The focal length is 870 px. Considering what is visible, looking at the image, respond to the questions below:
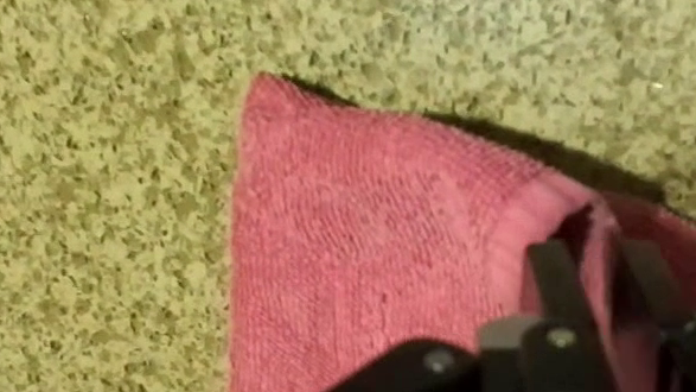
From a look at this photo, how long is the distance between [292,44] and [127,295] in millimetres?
112

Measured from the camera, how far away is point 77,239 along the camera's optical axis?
1.036ft

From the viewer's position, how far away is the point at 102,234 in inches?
12.24

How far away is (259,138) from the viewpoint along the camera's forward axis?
244 millimetres

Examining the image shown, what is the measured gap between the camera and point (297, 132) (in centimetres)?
23.4

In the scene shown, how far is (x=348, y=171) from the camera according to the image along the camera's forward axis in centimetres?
22.6

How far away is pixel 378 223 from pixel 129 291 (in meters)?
0.115

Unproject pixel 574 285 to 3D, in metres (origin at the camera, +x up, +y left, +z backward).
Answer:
(-0.015, -0.039, -0.145)

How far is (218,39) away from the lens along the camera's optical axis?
10.78 inches

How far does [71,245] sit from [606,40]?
0.197 meters

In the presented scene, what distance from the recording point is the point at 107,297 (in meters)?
0.317

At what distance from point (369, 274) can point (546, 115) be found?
6.8cm

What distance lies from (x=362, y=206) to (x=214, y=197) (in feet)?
0.235

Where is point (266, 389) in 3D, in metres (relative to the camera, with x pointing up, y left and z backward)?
(-0.059, 0.024, -0.268)

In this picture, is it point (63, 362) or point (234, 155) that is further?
point (63, 362)

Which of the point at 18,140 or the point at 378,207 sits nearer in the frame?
the point at 378,207

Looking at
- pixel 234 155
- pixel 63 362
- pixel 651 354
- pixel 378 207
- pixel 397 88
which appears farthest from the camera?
pixel 63 362

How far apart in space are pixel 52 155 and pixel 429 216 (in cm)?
14.8

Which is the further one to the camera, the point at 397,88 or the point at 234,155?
the point at 234,155

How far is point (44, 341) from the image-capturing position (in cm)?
33.4

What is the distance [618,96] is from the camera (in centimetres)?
23.1

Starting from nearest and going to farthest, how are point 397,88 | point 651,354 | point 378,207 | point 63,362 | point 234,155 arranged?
point 651,354 < point 378,207 < point 397,88 < point 234,155 < point 63,362

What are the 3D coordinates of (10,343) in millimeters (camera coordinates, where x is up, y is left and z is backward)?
(-56, 126, -341)
